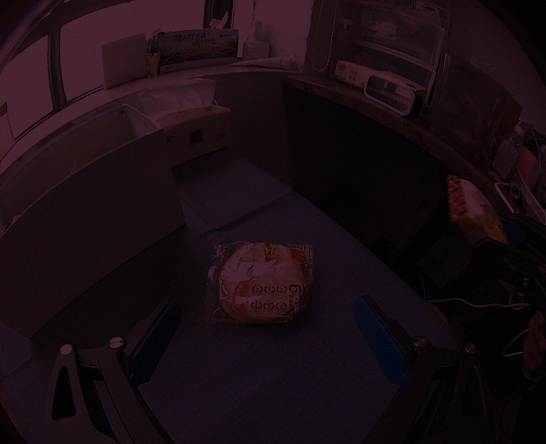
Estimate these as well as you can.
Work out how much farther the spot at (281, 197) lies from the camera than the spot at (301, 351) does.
12.1 centimeters.
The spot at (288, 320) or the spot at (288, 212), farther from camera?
The spot at (288, 212).
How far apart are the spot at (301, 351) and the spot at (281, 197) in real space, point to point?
19.4 centimeters.
